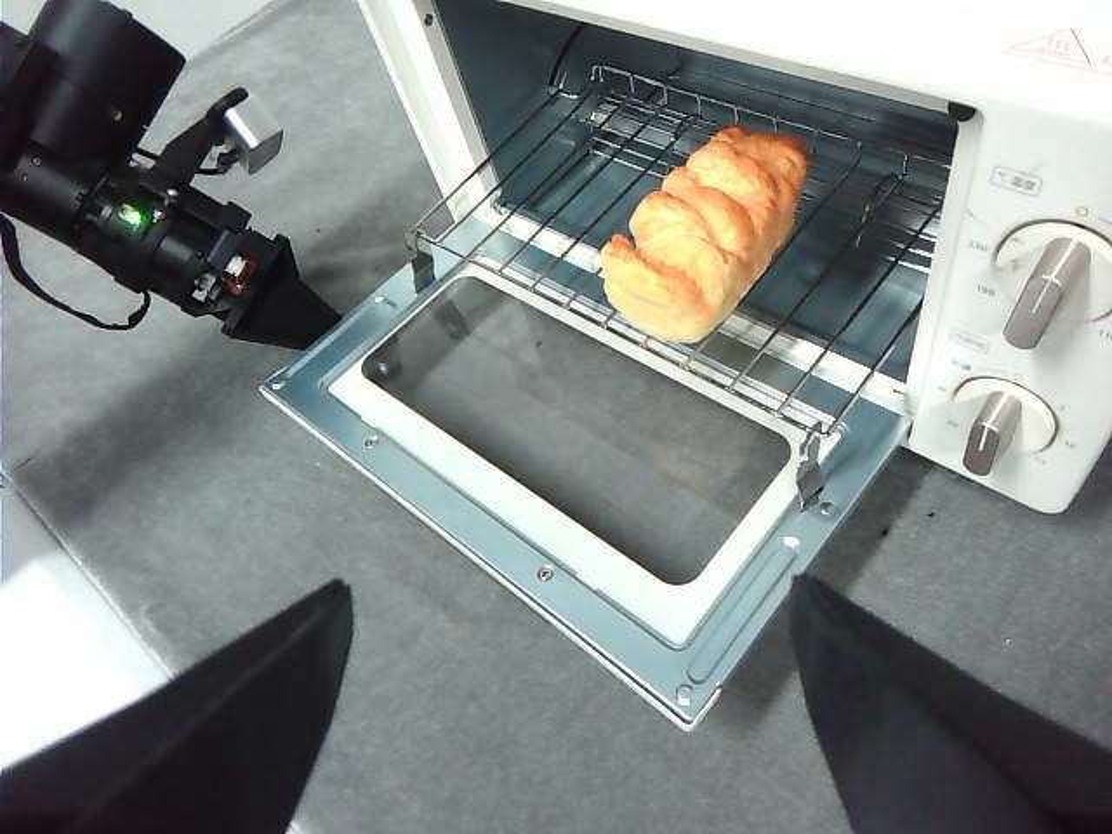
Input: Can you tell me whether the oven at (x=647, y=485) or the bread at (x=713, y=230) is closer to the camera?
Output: The bread is nearer the lens.
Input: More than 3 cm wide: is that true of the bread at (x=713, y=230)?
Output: Yes
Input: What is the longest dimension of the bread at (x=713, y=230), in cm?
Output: around 11.2 cm
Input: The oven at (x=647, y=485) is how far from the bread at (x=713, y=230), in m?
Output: ~0.141 m
